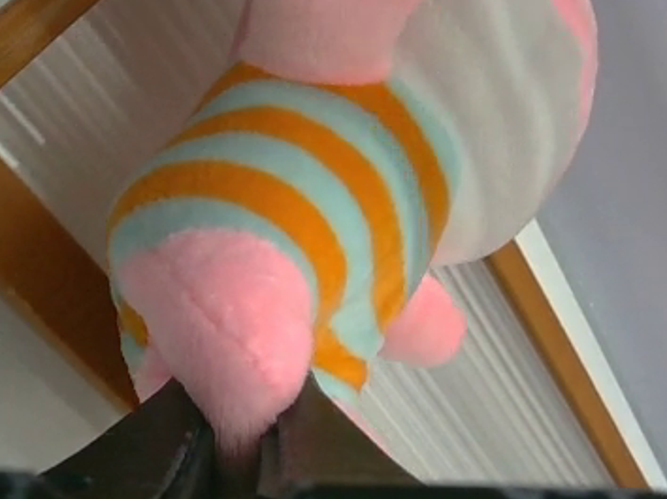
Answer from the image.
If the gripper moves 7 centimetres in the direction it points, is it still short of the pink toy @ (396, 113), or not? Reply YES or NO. NO
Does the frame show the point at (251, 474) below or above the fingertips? The point at (251, 474) appears below the fingertips in the frame.
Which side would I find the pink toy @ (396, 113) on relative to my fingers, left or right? Right, no doubt.
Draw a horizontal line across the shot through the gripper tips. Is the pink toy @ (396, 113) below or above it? The pink toy @ (396, 113) appears above the gripper tips in the shot.
